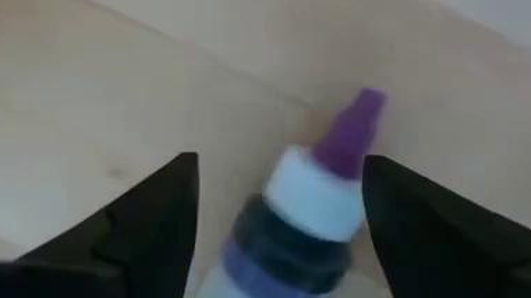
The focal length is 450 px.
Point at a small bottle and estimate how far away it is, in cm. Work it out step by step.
Pixel: (269, 286)
Endpoints: (249, 200), (349, 255)
Apparent size = √((349 - 249)² + (255 - 200)²) = 114 px
Physical size ≈ 3.1 cm
Distance = focal length · physical size / apparent size = 450 · 3.1 / 114 = 12.2 cm
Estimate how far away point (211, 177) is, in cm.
15.2
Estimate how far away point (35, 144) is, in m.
0.16
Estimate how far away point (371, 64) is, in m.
0.14
